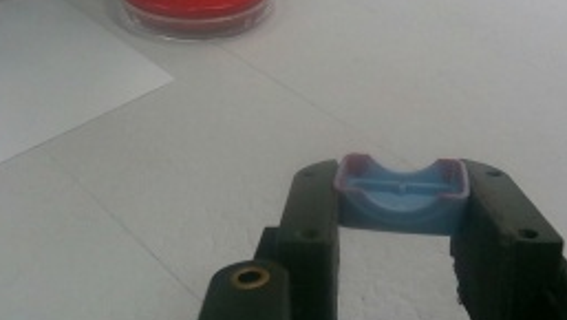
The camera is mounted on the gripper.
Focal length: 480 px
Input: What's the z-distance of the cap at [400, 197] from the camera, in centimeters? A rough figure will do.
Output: 8
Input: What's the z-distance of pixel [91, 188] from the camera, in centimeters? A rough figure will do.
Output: 18
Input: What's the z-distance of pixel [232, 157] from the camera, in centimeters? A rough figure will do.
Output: 19
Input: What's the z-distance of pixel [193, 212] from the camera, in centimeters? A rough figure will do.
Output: 17
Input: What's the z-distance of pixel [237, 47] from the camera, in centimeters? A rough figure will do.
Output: 24
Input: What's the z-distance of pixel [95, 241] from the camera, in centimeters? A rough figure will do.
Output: 16
